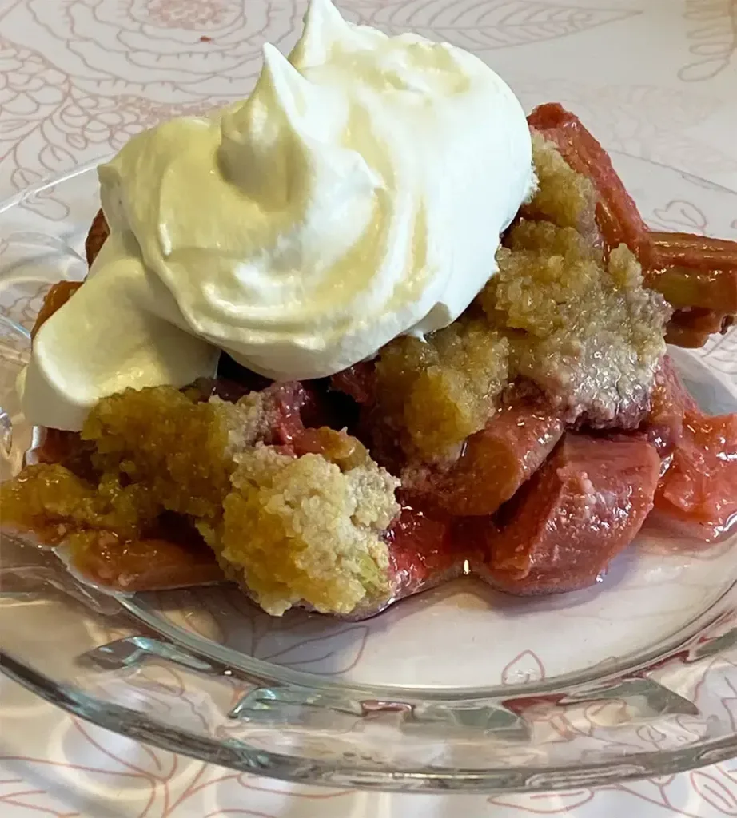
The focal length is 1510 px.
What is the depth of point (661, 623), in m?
0.250
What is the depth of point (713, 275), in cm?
26.5
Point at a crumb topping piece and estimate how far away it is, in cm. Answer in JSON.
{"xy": [306, 530], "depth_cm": 22.1}
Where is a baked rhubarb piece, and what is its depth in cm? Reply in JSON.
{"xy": [572, 515], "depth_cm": 24.1}
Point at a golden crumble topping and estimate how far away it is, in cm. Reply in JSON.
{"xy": [578, 323], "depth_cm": 24.7}
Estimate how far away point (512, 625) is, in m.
0.247
